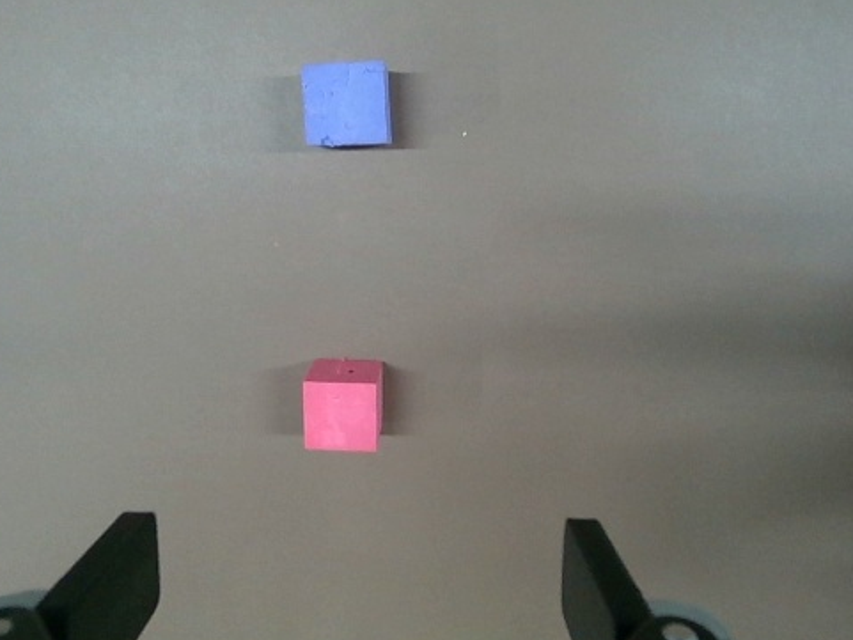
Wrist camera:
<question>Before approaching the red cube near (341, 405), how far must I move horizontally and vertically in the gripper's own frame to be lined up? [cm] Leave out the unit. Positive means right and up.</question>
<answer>-4.2, -5.8</answer>
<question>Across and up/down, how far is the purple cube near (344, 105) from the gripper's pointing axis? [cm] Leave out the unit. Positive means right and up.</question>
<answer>-3.4, 17.3</answer>
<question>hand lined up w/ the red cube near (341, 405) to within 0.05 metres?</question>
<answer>No.</answer>
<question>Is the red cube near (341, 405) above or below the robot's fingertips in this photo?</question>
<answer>Above.</answer>
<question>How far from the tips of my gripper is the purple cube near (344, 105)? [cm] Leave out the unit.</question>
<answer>39.6</answer>
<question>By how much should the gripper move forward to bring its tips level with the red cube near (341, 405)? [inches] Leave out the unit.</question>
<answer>15.3</answer>
